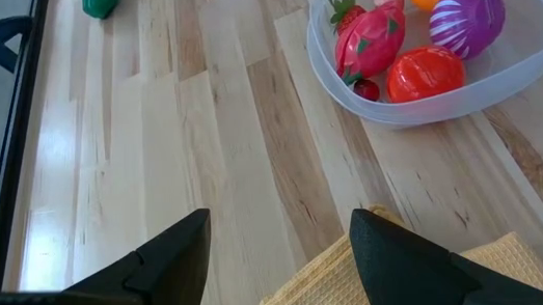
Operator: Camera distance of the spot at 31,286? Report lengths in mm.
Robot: 332 mm from the camera.
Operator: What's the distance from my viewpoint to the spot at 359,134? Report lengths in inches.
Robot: Around 11.9 in.
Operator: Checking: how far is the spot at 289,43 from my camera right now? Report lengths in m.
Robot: That's 0.377 m.
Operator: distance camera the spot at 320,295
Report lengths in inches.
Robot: 8.4 in, roughly.
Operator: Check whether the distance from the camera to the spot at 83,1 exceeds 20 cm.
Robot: yes
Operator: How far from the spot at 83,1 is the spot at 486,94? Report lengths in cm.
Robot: The distance is about 53.9 cm.
